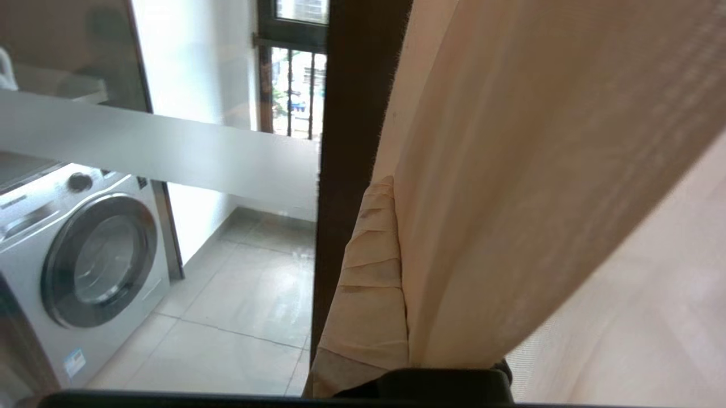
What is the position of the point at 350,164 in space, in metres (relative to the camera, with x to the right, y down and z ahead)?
(-0.014, -0.038, 0.337)

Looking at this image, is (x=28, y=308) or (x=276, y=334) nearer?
(x=28, y=308)

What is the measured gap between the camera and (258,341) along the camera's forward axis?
1.534 m

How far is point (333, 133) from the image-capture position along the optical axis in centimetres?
32.6

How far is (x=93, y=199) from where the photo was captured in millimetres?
1136

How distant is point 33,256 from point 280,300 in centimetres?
93.1

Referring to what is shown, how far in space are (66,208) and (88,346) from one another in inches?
20.39

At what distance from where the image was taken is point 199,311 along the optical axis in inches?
63.77

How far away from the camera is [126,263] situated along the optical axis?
1.336m

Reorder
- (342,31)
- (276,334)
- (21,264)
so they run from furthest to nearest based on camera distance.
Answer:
1. (276,334)
2. (21,264)
3. (342,31)

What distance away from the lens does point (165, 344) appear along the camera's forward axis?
147.6 cm

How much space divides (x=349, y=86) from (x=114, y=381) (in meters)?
1.560

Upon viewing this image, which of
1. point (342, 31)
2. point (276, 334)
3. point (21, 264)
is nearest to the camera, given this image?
point (342, 31)

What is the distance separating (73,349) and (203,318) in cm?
47.2

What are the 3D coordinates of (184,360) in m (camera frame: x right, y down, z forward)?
(-0.716, 0.606, 1.436)

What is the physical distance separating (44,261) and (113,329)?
1.448 ft

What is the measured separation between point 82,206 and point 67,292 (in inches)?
10.51

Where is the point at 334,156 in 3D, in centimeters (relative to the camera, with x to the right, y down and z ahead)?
(-2.9, -4.6, 33.5)

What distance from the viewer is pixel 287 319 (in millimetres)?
1638

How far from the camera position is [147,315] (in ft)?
5.030

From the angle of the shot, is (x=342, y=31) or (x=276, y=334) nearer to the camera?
(x=342, y=31)

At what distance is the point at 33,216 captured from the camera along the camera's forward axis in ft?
3.228
